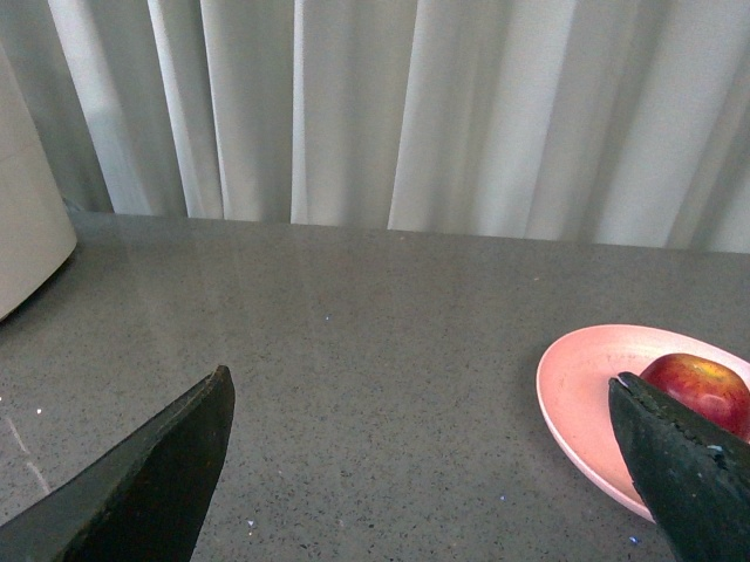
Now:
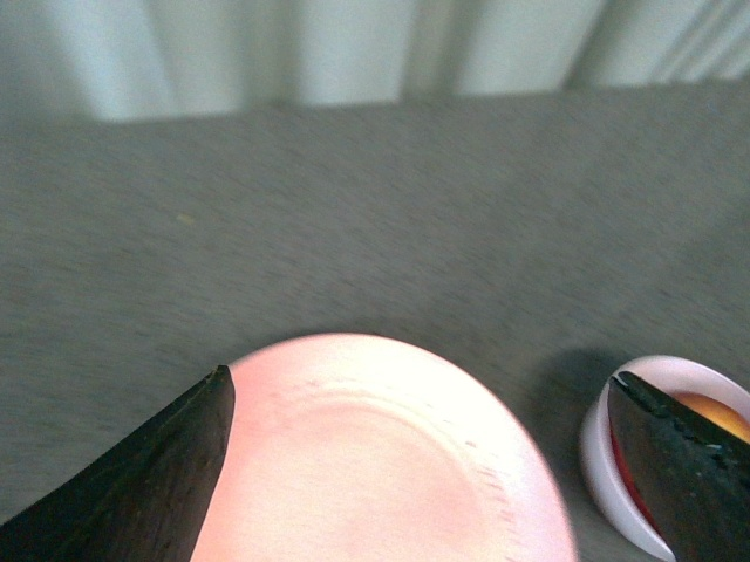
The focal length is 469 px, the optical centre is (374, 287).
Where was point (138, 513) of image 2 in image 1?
on the gripper
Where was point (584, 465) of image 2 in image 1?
on the gripper
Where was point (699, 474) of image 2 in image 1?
on the gripper
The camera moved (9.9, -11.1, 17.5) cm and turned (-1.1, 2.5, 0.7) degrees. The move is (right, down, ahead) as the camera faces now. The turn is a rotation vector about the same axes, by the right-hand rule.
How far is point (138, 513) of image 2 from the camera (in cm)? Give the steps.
Same point in image 1: it moves with the camera, so can't triangulate
Depth ≈ 6.8 cm
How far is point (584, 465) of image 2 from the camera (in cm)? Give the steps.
Same point in image 1: it moves with the camera, so can't triangulate
Depth ≈ 8.0 cm
